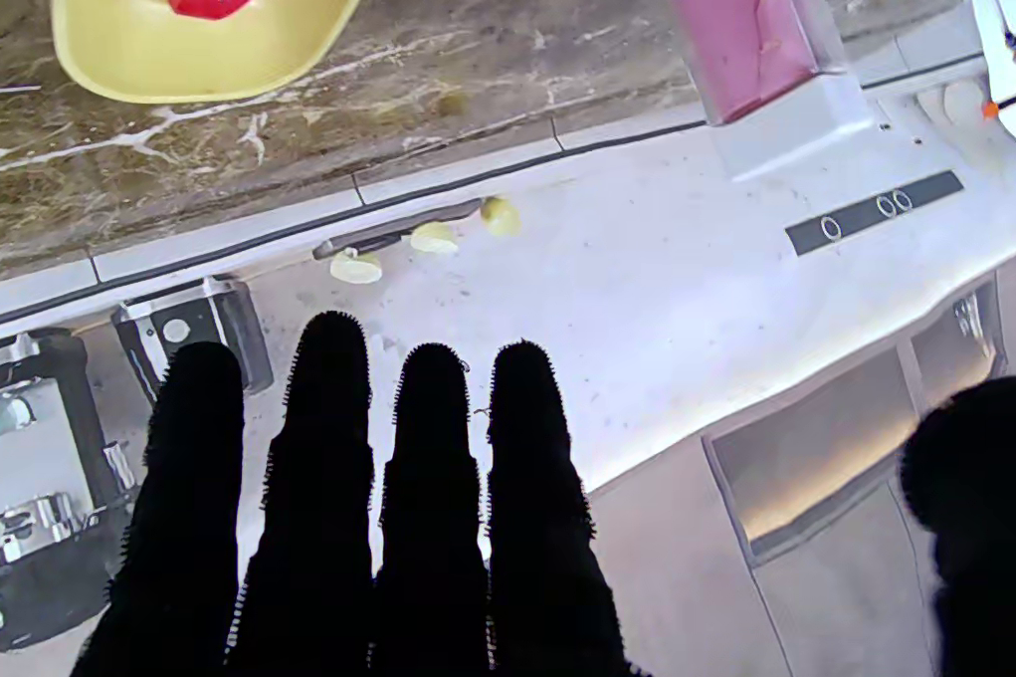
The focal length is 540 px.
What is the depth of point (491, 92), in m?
0.42
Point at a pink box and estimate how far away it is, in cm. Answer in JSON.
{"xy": [747, 49], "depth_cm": 28.0}
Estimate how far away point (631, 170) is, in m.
0.64
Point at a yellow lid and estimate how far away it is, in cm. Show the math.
Pixel: (200, 49)
Edge pixels: (56, 52), (326, 52)
Apparent span = 326 − 56 = 270 px
True span ≈ 9.4 cm
Distance = focal length × true span / apparent span = 540 × 9.4 / 270 = 18.8 cm
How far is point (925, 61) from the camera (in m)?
0.87
